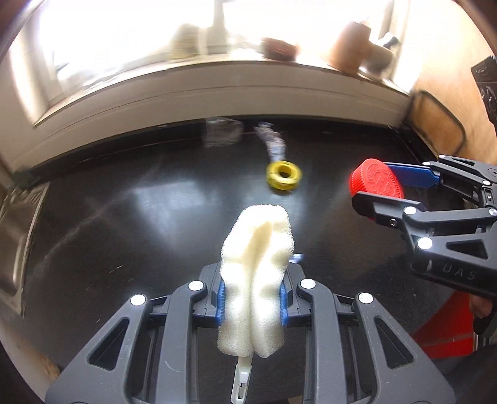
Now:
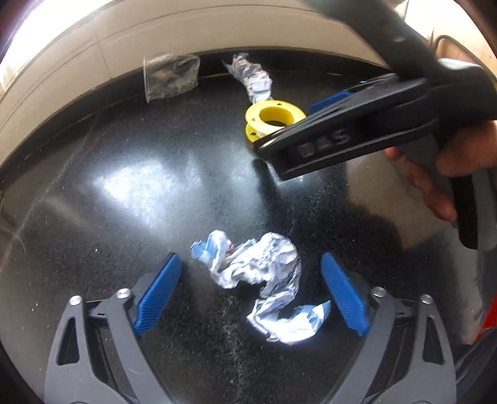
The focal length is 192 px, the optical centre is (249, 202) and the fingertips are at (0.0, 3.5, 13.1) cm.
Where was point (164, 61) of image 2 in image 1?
[220, 123]
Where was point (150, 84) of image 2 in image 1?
[209, 137]
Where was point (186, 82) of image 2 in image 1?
[231, 138]
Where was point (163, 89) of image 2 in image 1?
[215, 141]
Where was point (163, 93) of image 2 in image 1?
[215, 143]
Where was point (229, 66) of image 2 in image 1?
[256, 128]
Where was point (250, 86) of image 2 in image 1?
[270, 149]
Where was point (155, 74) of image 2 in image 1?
[213, 131]
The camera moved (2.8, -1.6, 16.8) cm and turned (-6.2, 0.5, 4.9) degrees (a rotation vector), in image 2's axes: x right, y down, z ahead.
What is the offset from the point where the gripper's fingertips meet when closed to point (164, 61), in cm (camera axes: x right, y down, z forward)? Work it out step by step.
Same point in image 1: (220, 123)
Lens distortion: too large to triangulate
Depth by eye ≈ 17.1 cm
Right of the camera ≈ -10.4 cm
Down from the camera ≈ -17.3 cm
From the fingertips = (right, down, depth) − fingertips = (-10.4, -17.3, 17.1) − (0.0, 3.5, 13.1) = (-10.4, -20.8, 4.0) cm
If I closed now, would that point be between the fingertips? no
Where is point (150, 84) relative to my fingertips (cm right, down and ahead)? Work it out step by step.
Same point in image 1: (209, 137)
Lens distortion: too large to triangulate
Depth by eye ≈ 18.2 cm
Right of the camera ≈ -12.2 cm
Down from the camera ≈ -14.5 cm
From the fingertips = (right, down, depth) − fingertips = (-12.2, -14.5, 18.2) − (0.0, 3.5, 13.1) = (-12.2, -18.0, 5.1) cm
If I closed now, would that point be between the fingertips? no
